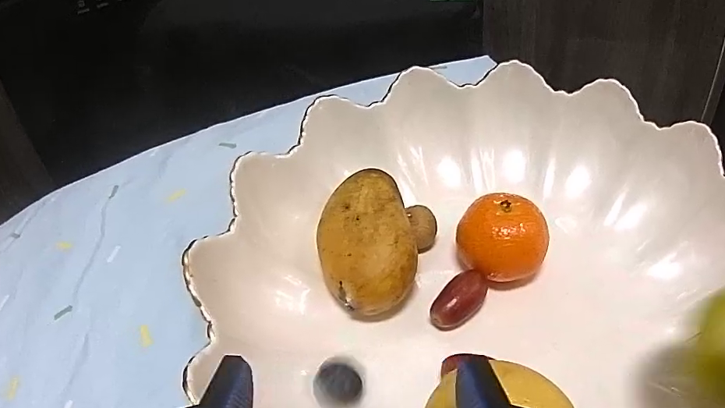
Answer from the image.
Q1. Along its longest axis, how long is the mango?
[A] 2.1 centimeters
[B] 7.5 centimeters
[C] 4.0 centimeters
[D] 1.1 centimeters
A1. [B] 7.5 centimeters

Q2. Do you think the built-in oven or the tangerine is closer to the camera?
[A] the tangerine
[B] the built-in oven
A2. [A] the tangerine

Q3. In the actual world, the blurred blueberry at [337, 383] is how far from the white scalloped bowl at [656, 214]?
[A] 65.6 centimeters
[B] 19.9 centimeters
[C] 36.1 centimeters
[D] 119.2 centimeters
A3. [B] 19.9 centimeters

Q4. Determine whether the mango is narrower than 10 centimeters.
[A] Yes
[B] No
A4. [A] Yes

